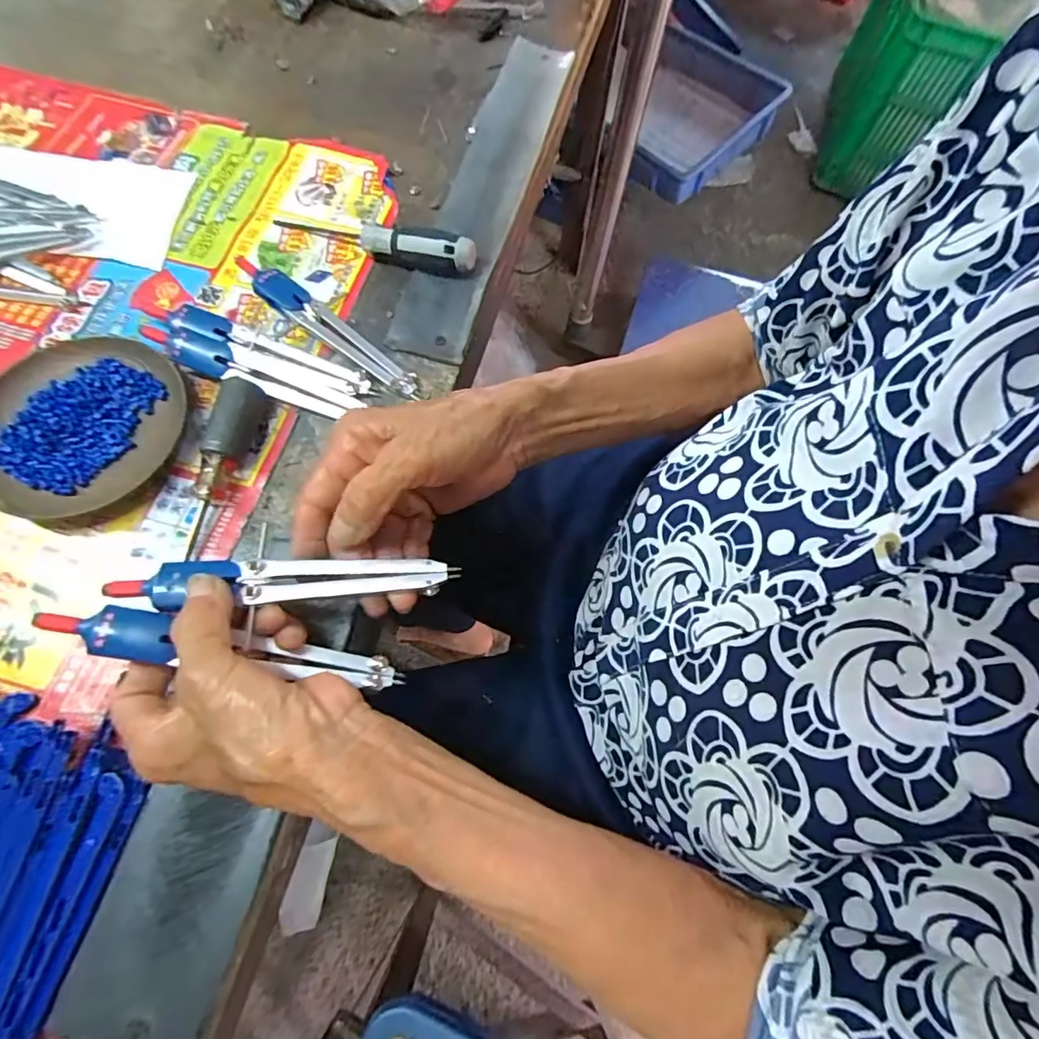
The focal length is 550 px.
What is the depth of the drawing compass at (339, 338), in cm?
35.3
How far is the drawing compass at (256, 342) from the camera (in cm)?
34.6
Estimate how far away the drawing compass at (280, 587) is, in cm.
25.0
